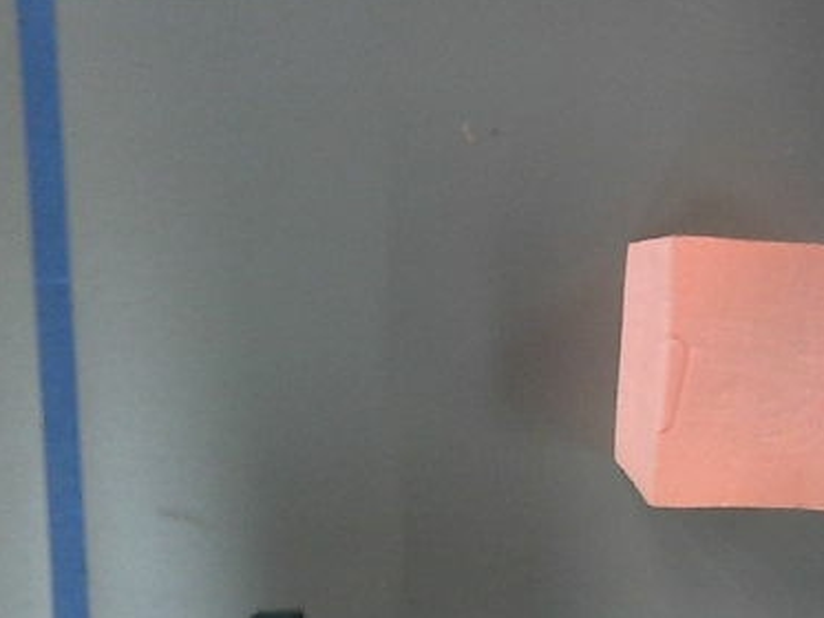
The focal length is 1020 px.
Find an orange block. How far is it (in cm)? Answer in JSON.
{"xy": [767, 349], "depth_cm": 21.4}
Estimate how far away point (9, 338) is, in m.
0.251
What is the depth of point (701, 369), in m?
0.214
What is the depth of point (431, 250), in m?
0.257
